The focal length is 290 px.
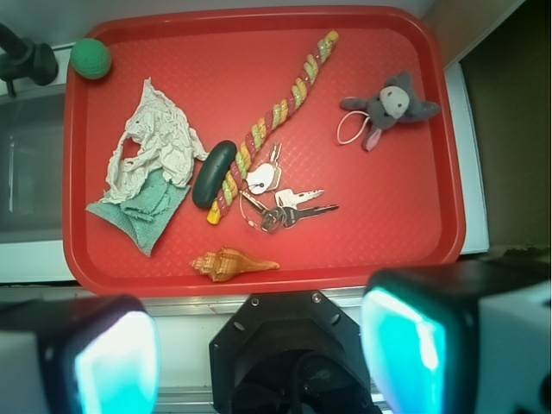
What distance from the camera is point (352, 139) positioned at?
0.301 meters

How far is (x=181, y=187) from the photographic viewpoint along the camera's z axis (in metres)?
0.285

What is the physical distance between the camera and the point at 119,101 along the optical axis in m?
0.304

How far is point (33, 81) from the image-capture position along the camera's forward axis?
1.021 ft

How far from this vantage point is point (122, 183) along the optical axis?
0.937ft

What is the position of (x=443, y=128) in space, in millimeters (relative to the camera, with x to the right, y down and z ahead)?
(192, -87, 291)

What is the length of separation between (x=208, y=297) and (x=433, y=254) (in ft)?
0.777

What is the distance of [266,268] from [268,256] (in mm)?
13

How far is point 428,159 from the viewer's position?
30.0cm

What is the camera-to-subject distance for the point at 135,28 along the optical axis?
0.297 m

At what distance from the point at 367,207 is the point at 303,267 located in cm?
9.2

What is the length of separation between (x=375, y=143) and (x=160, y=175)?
0.225 m

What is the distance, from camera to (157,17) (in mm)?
297

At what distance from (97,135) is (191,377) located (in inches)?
10.82

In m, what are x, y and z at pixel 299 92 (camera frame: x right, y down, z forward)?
(0.039, -0.123, 0.293)

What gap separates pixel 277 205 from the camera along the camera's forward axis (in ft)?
0.957

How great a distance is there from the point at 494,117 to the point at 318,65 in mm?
198

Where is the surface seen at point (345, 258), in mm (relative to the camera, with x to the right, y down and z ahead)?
(85, 48, 290)
